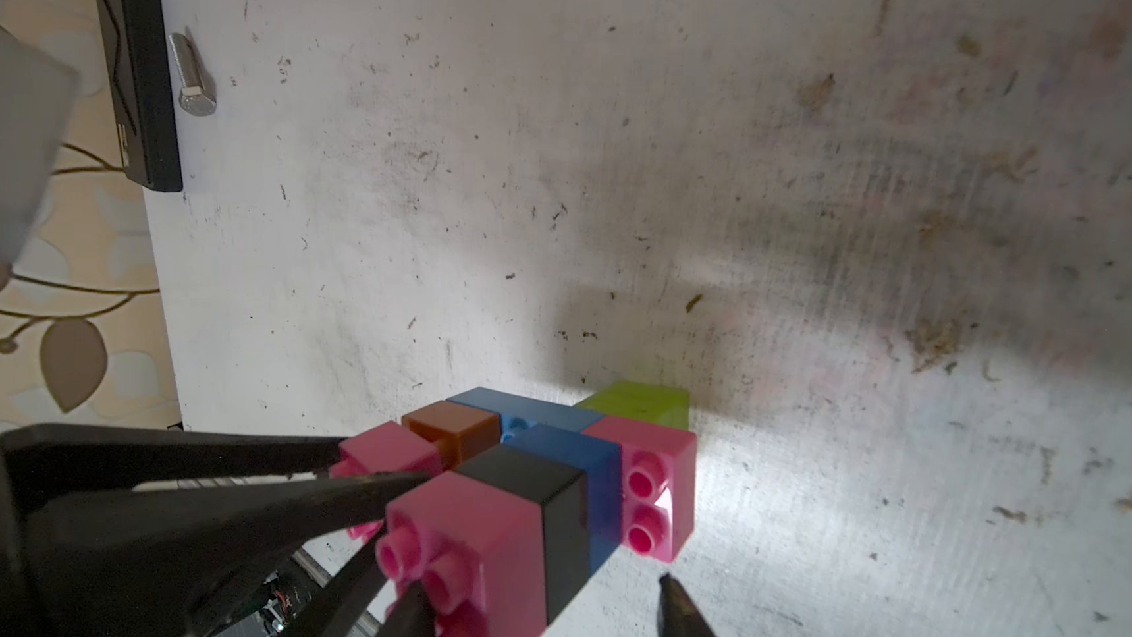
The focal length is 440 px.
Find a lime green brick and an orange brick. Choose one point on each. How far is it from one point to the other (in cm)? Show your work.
Lime green brick: pixel (627, 400), depth ≈ 17.5 cm
Orange brick: pixel (465, 429), depth ≈ 15.7 cm
Gap in the image plane ≈ 6.1 cm
Depth gap = 17.5 − 15.7 = 1.8 cm
Total distance = √(gap in the image plane² + depth gap²) = √(6.1² + 1.8²) = 6.4 cm
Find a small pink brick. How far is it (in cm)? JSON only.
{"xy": [658, 449], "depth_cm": 13.3}
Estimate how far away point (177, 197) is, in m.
0.43
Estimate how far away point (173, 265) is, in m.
0.47
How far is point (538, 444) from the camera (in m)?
0.14
